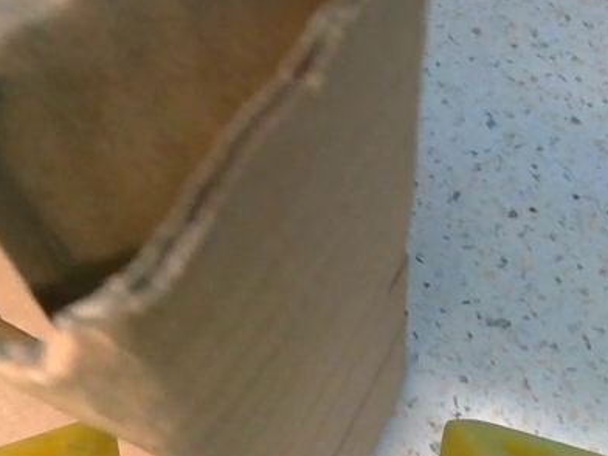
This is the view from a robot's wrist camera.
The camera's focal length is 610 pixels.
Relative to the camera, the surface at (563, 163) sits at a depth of 21.5 centimetres.
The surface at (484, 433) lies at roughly 8.5 centimetres from the camera.
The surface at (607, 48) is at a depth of 22.7 centimetres.
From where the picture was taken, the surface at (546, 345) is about 19.4 centimetres away.
